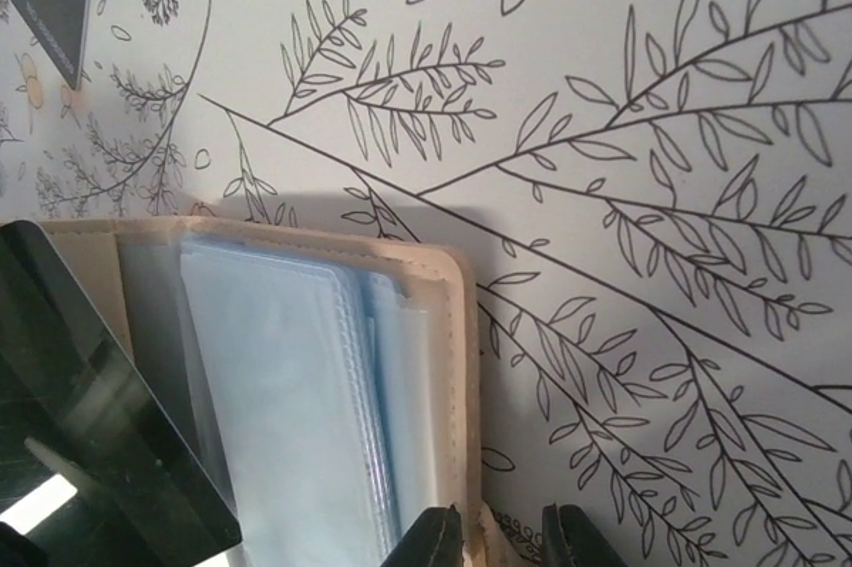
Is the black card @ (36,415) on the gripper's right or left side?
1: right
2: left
2: left
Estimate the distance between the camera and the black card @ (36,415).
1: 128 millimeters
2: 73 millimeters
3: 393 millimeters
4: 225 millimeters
1: 128 millimeters
